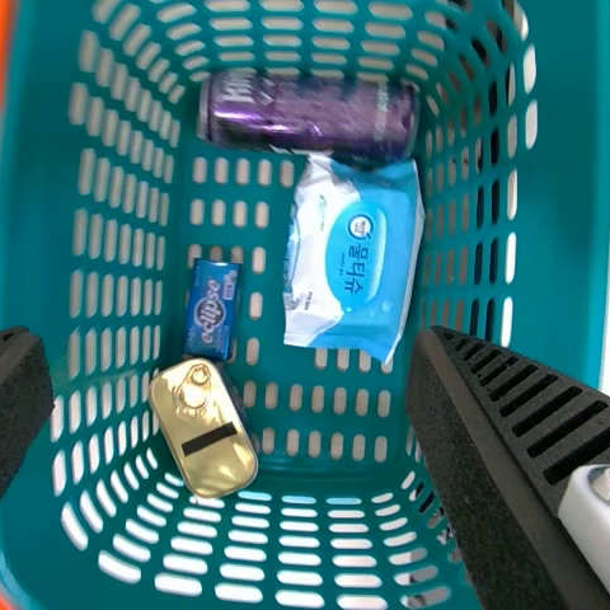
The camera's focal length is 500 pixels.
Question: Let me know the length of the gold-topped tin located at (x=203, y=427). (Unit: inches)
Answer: About 4.0 inches.

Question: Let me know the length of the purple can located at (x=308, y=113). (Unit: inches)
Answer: About 6.2 inches.

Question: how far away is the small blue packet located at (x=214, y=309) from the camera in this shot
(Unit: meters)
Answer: About 0.385 meters.

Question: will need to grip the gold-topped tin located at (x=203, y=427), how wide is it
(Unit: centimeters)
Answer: About 5.4 centimeters.

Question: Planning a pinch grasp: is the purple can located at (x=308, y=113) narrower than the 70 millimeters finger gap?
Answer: Yes.

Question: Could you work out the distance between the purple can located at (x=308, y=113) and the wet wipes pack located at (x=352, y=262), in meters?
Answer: About 0.112 meters.

